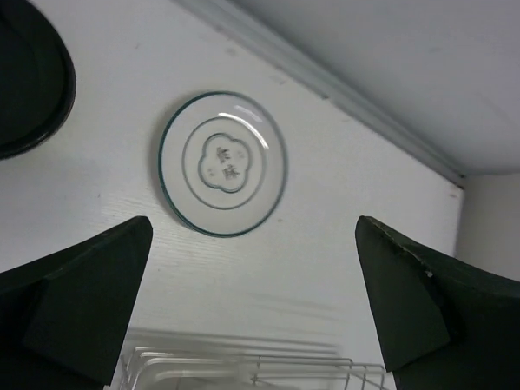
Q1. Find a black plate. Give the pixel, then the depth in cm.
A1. (x=19, y=86), 27 centimeters

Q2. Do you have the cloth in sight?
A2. no

